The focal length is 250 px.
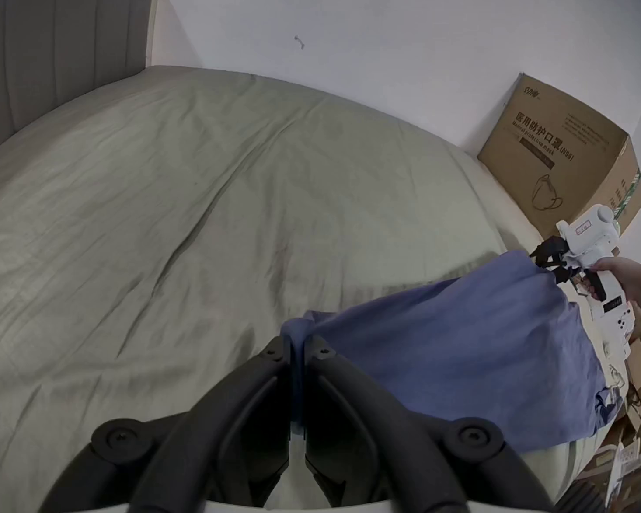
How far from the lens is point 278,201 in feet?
0.925

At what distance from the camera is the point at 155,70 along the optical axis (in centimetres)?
57.7

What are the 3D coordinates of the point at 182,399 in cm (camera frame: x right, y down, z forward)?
(-8.5, 9.5, 12.7)

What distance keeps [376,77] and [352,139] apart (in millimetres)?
514

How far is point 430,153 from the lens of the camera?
2.143 feet

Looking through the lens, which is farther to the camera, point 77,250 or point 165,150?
point 165,150

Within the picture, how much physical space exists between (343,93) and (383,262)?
82.6 cm

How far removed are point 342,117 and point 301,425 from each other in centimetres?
68.0

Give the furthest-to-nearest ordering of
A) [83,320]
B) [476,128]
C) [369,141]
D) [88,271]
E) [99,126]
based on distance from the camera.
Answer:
[476,128]
[369,141]
[99,126]
[88,271]
[83,320]

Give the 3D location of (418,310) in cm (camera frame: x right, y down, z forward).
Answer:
(9.5, 5.3, 22.9)

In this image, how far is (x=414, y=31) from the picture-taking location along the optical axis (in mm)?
614

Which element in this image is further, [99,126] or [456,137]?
[456,137]

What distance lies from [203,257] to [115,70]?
0.821 meters

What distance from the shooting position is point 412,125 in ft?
2.832

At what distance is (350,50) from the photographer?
686mm

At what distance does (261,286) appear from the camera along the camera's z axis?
0.203m

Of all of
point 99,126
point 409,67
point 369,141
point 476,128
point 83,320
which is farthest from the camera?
point 476,128

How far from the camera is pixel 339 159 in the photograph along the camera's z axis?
1.341 feet

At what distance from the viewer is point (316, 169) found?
36.1 centimetres

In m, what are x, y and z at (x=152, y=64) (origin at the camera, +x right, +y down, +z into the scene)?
(-0.654, -0.756, 0.626)

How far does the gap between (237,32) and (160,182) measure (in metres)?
0.804

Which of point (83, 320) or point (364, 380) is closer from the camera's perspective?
point (364, 380)

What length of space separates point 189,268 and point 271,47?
893 mm
